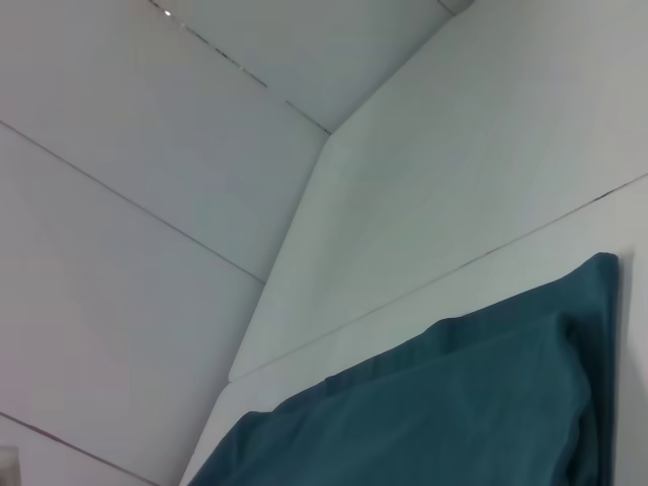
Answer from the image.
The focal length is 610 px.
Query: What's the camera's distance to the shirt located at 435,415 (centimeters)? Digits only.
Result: 47.3
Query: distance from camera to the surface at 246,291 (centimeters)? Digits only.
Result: 108.5
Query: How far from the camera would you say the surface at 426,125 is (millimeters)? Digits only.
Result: 847
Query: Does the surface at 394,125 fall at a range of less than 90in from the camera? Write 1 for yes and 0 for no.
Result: 1
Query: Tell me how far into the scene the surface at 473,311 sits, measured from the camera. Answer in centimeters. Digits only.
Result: 50.8
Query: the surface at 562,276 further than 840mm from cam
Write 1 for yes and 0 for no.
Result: 0
